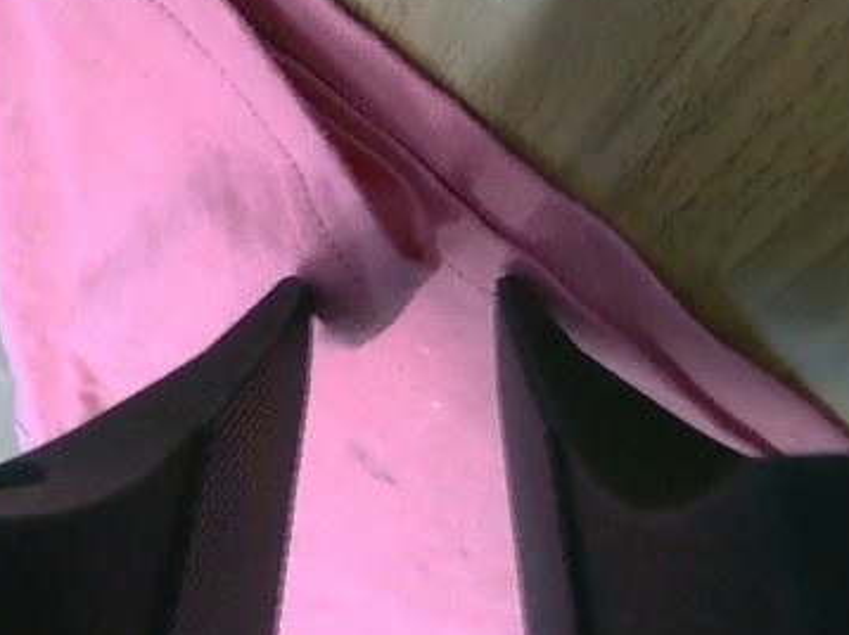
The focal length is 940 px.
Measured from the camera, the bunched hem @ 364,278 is 6 inches away.
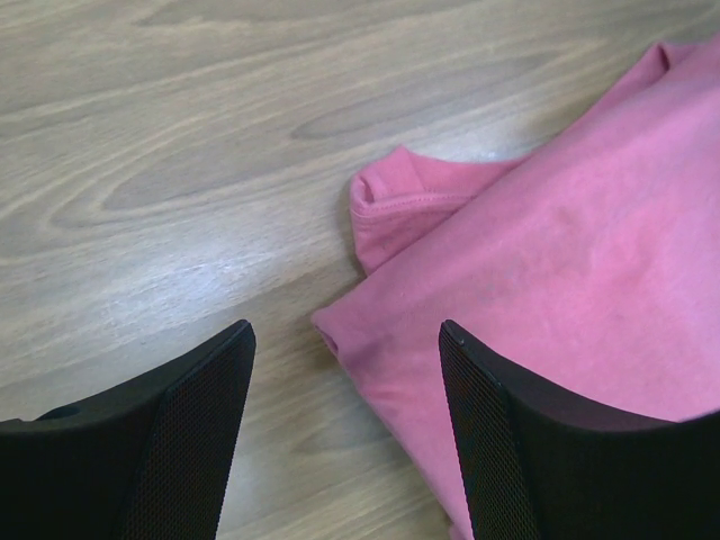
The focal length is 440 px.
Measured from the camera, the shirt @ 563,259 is 8 inches away.
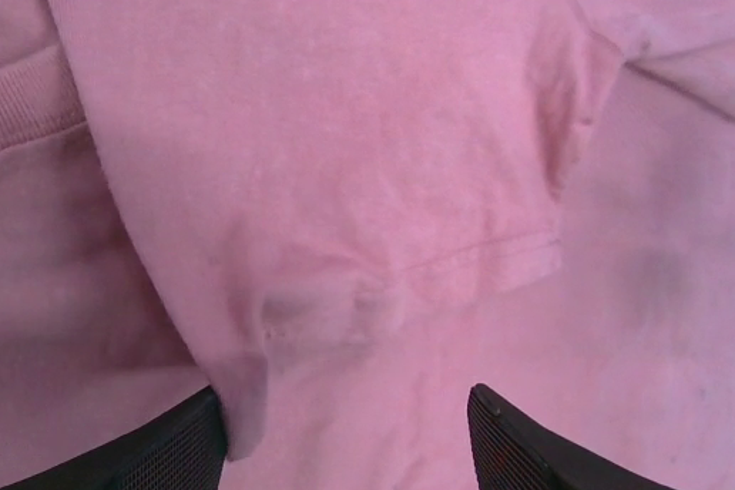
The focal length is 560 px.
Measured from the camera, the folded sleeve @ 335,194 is 7 inches away.
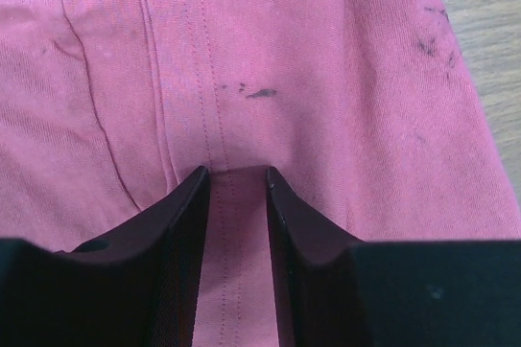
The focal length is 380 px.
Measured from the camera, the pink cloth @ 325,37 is 6 inches away.
